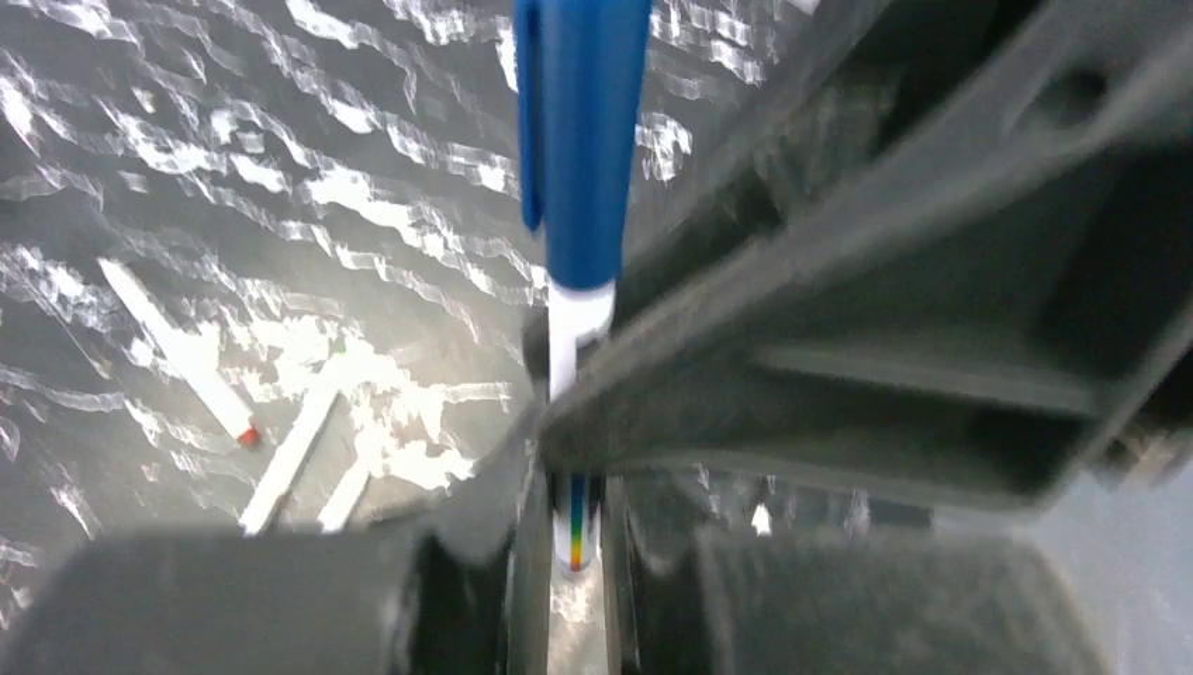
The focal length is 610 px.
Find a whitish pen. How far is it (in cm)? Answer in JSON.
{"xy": [217, 394], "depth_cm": 32.5}
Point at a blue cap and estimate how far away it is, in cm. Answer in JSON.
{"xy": [581, 35], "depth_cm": 6.1}
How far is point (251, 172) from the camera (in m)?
0.37
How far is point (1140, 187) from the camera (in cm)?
7.0
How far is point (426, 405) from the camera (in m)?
0.35
